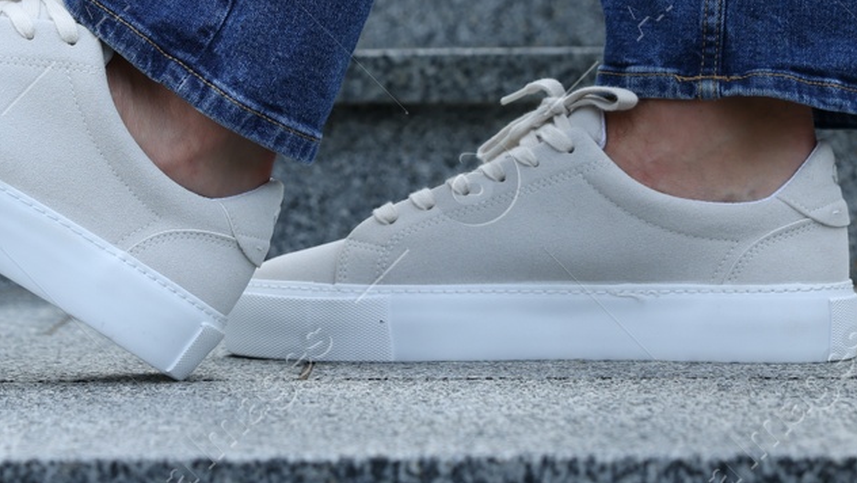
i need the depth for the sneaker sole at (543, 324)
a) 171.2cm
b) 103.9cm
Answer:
b)
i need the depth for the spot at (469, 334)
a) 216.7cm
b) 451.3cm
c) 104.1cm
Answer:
c)
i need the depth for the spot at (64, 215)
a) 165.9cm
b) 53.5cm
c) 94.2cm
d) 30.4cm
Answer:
c)
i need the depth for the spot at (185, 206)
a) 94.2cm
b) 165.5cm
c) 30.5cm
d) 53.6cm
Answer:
a)
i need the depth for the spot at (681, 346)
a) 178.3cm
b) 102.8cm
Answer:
b)
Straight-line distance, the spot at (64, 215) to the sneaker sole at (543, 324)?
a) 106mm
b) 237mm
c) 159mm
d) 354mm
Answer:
b)
